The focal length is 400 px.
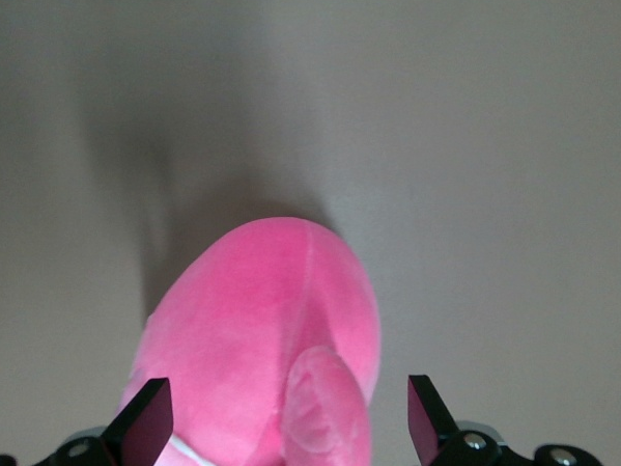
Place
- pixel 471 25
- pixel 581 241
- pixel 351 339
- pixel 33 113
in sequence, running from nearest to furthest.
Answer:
1. pixel 351 339
2. pixel 33 113
3. pixel 471 25
4. pixel 581 241

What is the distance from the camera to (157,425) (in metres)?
0.136

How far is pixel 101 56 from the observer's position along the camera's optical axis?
27.6cm

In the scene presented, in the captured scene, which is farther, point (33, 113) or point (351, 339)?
point (33, 113)

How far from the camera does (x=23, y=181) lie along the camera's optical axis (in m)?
0.282

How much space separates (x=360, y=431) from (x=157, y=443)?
0.074 metres

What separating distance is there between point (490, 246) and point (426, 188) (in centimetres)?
7.3

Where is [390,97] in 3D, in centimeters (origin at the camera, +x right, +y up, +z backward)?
(6.0, 10.1, -29.9)

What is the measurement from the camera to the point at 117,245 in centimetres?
29.4

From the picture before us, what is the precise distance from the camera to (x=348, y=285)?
0.217m

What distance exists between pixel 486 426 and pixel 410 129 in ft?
0.859

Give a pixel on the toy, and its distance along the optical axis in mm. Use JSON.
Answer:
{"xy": [258, 340], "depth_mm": 180}

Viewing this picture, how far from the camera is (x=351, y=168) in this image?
0.303 metres

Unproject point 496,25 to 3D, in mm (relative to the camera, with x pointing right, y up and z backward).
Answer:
(140, 156, -299)

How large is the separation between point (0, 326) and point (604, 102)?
494 mm

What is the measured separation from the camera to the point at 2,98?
0.898ft

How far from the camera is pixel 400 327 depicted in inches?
12.72

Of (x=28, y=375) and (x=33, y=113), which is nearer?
(x=33, y=113)
